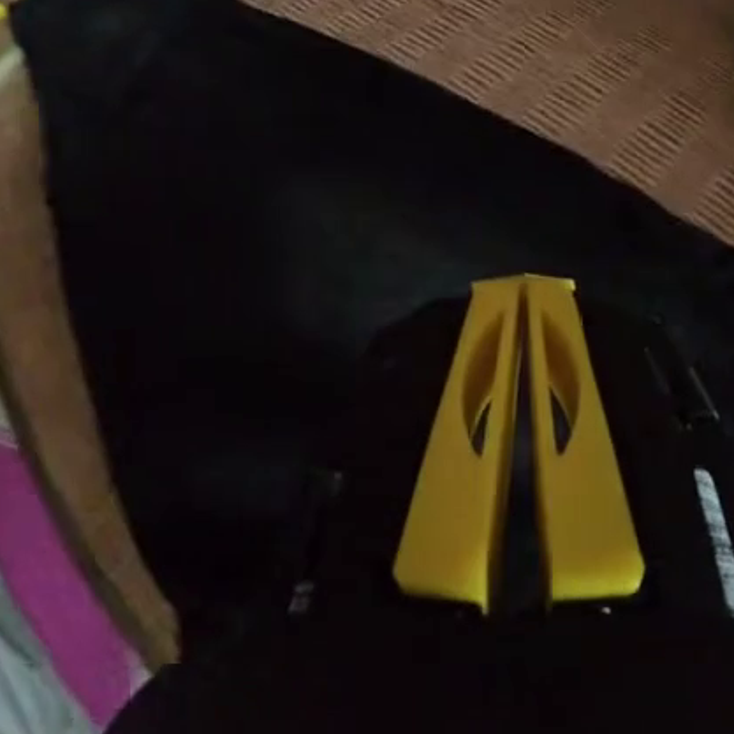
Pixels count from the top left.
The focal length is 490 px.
How far back from the lens is point (349,300), in inches? Format: JSON Answer: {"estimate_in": 11.6}
Measure the straight-line distance from point (293,242) to point (349,300). Measure in inches. Format: JSON Answer: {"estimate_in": 2.3}
In this picture, how far from the camera is point (185,80), in inches? Format: JSON Answer: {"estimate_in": 15.5}
For this image, determine the depth of point (293,242). Measure in inches. Format: JSON Answer: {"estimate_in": 12.4}
Could you estimate how far point (356,300) is from the camera, in inches? Format: JSON Answer: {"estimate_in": 11.6}
How far away does point (254,375) sit from the point where this was shot, in inches? Format: JSON Answer: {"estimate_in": 11.6}
Please report the distance between the lens and point (590,101). Measure in inches. Format: JSON Answer: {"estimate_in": 12.6}
How far into the scene is point (351,273), counting from the camera, in inches? Format: JSON Answer: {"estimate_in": 11.8}
